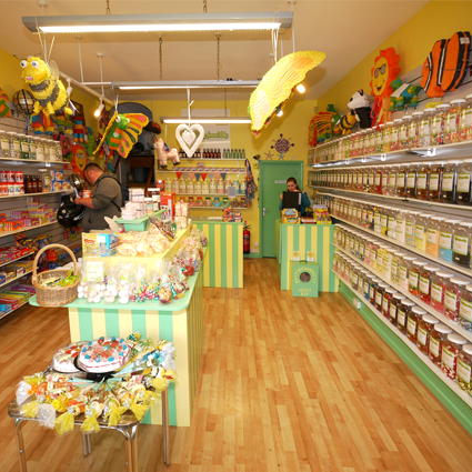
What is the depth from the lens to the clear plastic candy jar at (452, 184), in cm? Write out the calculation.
Opposite edges: (452, 160), (446, 202)
Actual span parallel to the image plane ≈ 32.8 cm
Apparent span = √((452 - 446)² + (202 - 160)²) = 42 px
Focal length ≈ 340 px
Depth = focal length · actual span / apparent span = 340 · 32.8 / 42 = 265.5 cm
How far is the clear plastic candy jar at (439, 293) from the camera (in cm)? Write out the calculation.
Opposite edges: (443, 270), (433, 308)
Actual span parallel to the image plane ≈ 31.4 cm
Apparent span = √((443 - 433)² + (308 - 270)²) = 39 px
Depth = focal length · actual span / apparent span = 340 · 31.4 / 39 = 273.7 cm
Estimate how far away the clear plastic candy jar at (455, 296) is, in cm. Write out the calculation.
Opposite edges: (459, 277), (447, 318)
Actual span parallel to the image plane ≈ 32.1 cm
Apparent span = √((459 - 447)² + (318 - 277)²) = 43 px
Depth = focal length · actual span / apparent span = 340 · 32.1 / 43 = 253.8 cm
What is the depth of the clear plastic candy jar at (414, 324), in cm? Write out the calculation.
Opposite edges: (420, 306), (408, 339)
Actual span parallel to the image plane ≈ 31.3 cm
Apparent span = √((420 - 408)² + (339 - 306)²) = 35 px
Depth = focal length · actual span / apparent span = 340 · 31.3 / 35 = 304.1 cm
